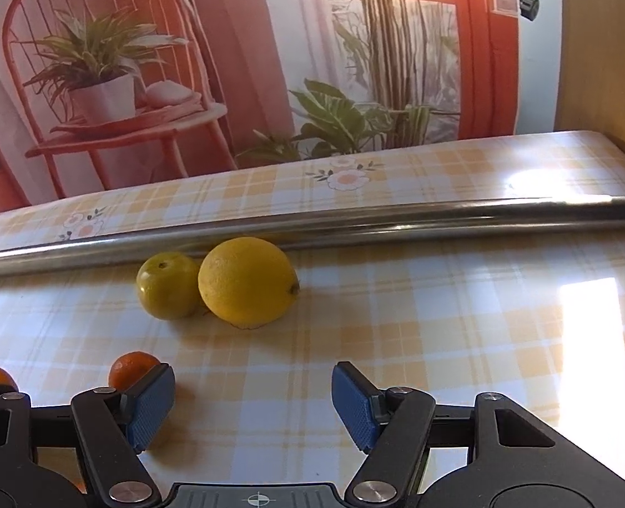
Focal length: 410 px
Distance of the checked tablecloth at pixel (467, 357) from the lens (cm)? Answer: 23cm.
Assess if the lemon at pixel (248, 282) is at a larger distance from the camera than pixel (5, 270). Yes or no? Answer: No.
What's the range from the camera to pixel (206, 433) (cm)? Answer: 21cm.
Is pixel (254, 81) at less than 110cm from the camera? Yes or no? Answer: Yes.
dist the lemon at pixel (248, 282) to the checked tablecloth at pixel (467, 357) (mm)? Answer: 137mm.
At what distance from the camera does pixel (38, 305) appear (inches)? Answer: 12in.
